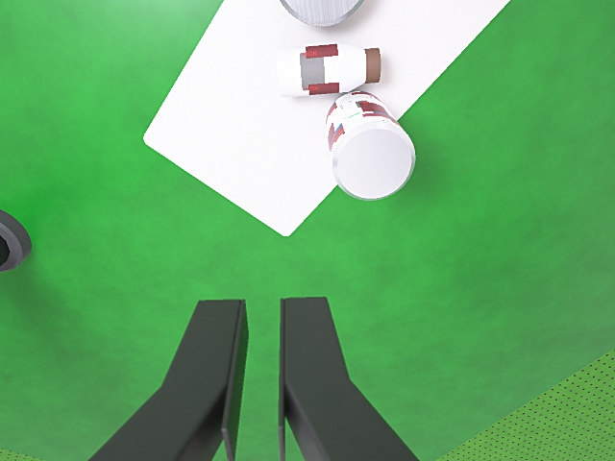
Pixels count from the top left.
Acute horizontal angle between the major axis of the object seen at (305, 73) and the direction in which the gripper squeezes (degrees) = 5 deg
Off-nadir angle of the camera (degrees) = 32 deg
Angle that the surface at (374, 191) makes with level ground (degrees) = 0 deg
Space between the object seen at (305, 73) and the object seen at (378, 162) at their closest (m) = 0.005 m
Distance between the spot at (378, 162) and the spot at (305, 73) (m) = 0.112 m
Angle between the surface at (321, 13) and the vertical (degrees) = 90 deg
